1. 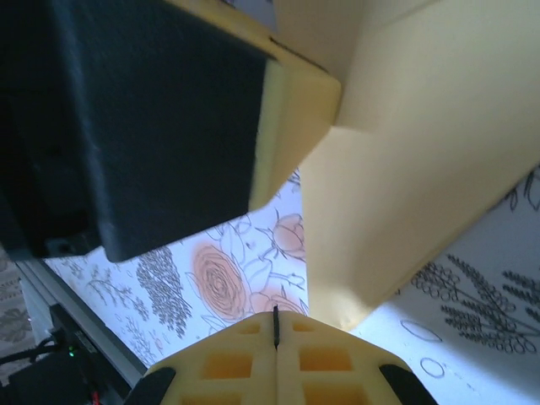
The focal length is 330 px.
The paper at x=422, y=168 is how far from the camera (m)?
It's roughly 0.083 m from the lens.
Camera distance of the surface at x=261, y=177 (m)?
0.072 m or so.
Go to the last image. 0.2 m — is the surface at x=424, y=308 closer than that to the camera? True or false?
True
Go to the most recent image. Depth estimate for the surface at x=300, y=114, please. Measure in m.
Looks like 0.072 m.
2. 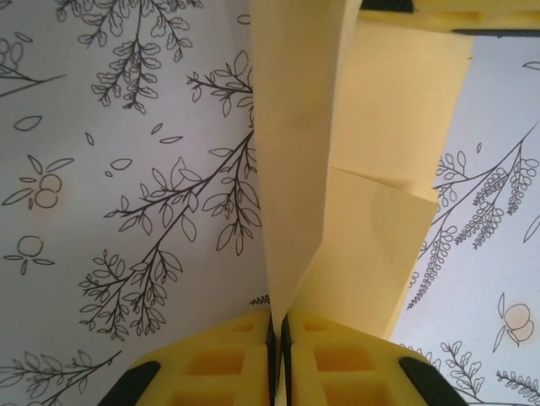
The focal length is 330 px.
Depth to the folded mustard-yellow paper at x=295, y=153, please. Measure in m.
Roughly 0.088 m from the viewpoint.
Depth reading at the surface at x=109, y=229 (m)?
The depth is 0.085 m.
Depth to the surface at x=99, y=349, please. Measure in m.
The camera is 0.088 m from the surface at x=99, y=349.
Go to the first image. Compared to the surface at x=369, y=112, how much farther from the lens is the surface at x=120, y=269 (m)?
Something like 0.149 m.
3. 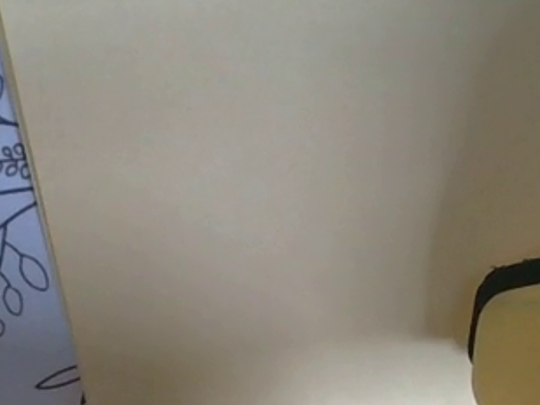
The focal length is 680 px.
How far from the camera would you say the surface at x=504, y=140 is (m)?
It's about 0.119 m away.
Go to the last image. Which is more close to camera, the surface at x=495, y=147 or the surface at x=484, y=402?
The surface at x=484, y=402 is closest.
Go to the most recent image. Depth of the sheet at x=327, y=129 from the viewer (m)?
Somewhere near 0.101 m.
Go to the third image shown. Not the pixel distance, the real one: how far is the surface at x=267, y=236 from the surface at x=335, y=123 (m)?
Straight line: 0.020 m.
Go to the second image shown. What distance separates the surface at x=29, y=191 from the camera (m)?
The camera is 0.082 m from the surface at x=29, y=191.
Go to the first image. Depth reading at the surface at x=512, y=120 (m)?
It's about 0.069 m away.
